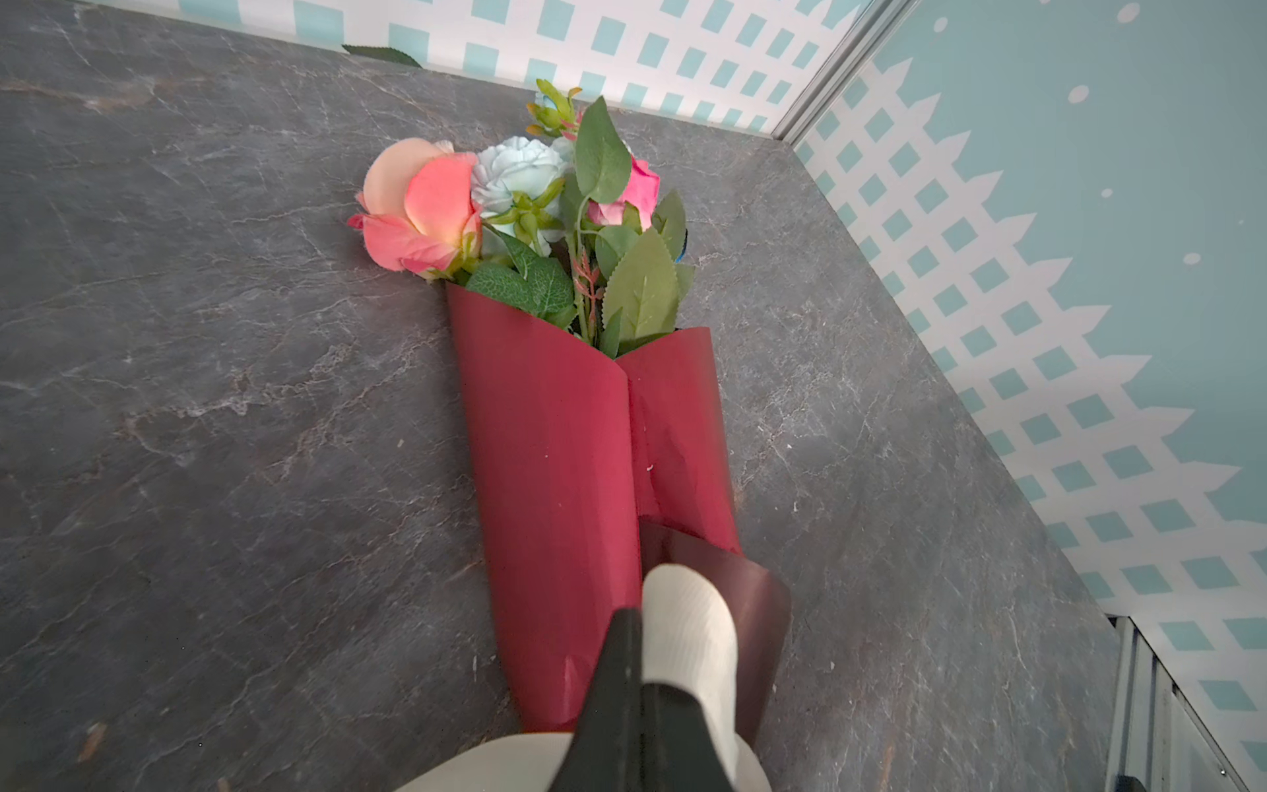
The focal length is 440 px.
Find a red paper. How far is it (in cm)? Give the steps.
Pixel: (543, 389)
Opposite edges: (479, 511), (633, 489)
Size in the image = sqrt((633 - 479)^2 + (511 - 489)^2) = 156 px
Real size: about 7.1 cm
Distance from the camera = focal length * real size / size in the image = 440 * 7.1 / 156 = 20.0 cm
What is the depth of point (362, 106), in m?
0.297
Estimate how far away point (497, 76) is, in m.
0.419
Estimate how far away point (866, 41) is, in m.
0.586
